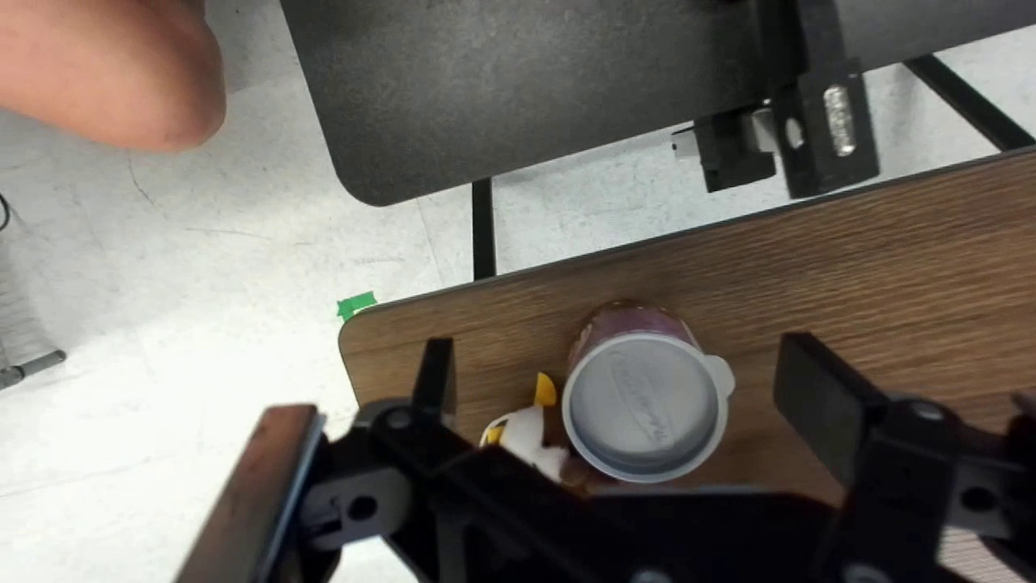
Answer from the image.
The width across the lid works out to 6.1 centimetres.
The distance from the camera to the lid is 23.7 centimetres.
